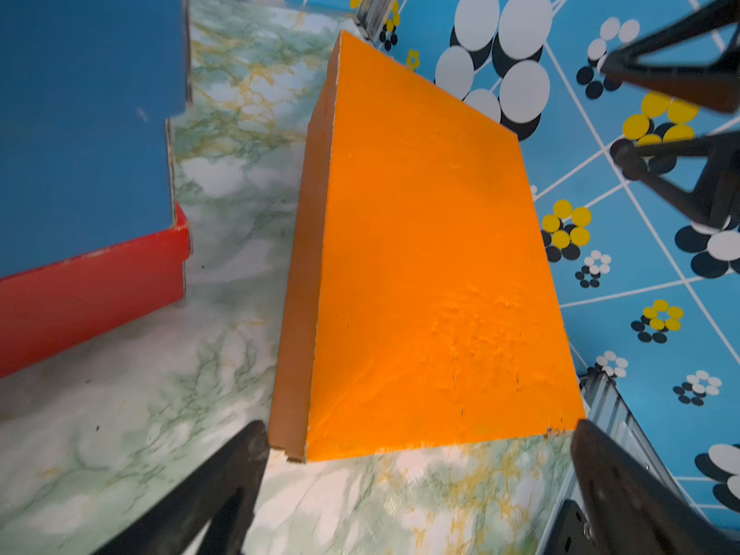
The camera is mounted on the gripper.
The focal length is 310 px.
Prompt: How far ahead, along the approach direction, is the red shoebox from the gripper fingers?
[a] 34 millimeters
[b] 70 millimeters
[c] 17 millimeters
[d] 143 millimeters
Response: [b] 70 millimeters

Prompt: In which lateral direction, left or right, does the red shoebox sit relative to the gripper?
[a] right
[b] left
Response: [b] left

